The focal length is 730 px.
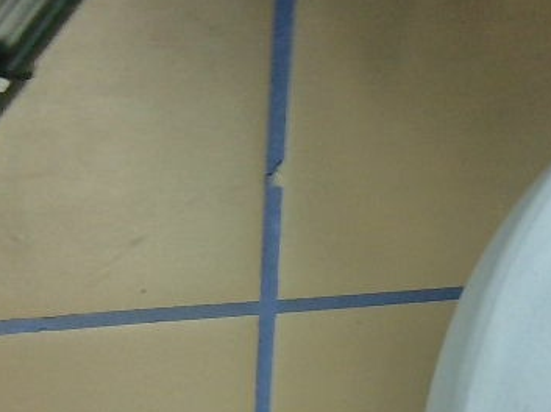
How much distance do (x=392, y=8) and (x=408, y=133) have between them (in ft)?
0.23

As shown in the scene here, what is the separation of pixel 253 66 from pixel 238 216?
0.280 ft

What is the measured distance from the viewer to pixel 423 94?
1.265 ft

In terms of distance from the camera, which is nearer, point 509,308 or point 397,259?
point 509,308

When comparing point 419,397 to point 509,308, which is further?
point 419,397

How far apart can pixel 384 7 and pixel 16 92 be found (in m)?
0.17

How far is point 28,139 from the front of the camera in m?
0.37

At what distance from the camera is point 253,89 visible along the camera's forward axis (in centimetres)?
37.0

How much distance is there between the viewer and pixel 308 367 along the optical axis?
469 mm

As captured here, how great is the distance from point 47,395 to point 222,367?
0.335ft

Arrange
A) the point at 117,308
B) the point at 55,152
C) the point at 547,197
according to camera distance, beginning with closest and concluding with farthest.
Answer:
the point at 547,197
the point at 55,152
the point at 117,308

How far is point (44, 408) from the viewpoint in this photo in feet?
1.48

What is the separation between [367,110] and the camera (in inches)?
15.15

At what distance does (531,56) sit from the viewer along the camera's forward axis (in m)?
0.38

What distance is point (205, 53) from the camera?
357 mm

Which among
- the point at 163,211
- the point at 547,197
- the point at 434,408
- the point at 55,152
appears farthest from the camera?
the point at 163,211

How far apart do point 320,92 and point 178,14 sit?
0.258ft

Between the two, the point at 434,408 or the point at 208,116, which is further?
the point at 208,116

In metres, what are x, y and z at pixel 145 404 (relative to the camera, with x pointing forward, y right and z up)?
(0.463, -0.080, -0.124)

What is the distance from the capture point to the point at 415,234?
0.43 m

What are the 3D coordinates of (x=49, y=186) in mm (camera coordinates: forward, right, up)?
(381, -111, 9)

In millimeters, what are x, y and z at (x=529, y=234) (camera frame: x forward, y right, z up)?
(165, 59, -7)

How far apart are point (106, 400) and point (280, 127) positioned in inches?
8.02
